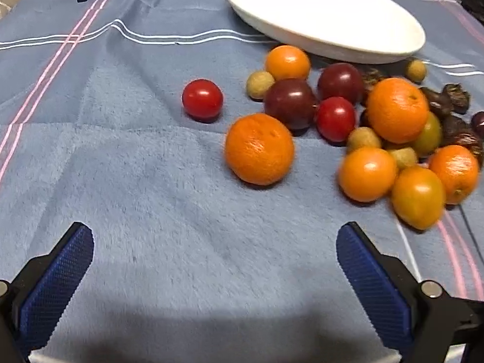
I'd like to know the width of the cherry tomato seen at (x=202, y=97). Reply in plain English. Answer: I'd put it at 2.9 cm.
Tell which is farther away: the white oval plate or the blue cloth. Reply in plain English. Answer: The white oval plate lies farther out.
What distance separates the cherry tomato seen at (x=202, y=97) from the camera? Reply in plain English. Answer: Looks like 21.3 cm.
